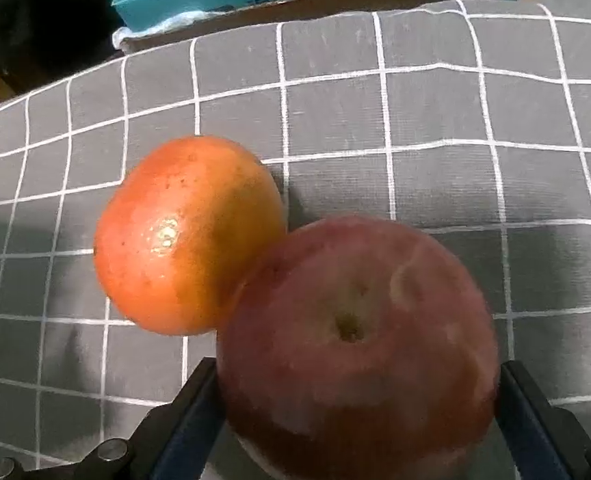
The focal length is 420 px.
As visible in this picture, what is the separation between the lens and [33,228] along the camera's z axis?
0.196m

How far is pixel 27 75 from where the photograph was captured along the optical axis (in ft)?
2.220

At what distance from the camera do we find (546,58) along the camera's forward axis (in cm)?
14.5

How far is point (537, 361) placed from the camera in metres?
0.122

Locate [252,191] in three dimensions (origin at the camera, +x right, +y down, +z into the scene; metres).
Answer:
(-0.012, -0.013, 0.117)

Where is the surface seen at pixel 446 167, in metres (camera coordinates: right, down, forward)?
(0.055, -0.027, 0.147)

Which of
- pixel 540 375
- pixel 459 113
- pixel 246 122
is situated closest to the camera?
pixel 540 375

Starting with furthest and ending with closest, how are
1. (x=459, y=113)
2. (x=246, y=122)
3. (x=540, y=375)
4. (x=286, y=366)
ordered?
(x=246, y=122), (x=459, y=113), (x=540, y=375), (x=286, y=366)

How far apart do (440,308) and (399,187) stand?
7.7 cm

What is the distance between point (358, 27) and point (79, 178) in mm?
151

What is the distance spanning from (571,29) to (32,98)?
0.290 metres

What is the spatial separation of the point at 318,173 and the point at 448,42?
76 mm

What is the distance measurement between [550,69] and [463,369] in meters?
0.140

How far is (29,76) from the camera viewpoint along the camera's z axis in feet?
2.248

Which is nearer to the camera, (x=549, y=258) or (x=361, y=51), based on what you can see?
(x=549, y=258)

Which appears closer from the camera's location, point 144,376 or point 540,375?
point 540,375

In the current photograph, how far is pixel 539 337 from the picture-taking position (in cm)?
12.4

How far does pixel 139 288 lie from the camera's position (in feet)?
0.384

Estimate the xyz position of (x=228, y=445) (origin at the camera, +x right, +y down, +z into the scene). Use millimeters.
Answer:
(-27, 74, 141)

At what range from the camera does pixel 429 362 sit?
0.077 m

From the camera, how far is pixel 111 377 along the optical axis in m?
0.161

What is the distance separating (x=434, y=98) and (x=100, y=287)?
0.162 metres

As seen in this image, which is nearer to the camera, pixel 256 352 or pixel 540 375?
pixel 256 352
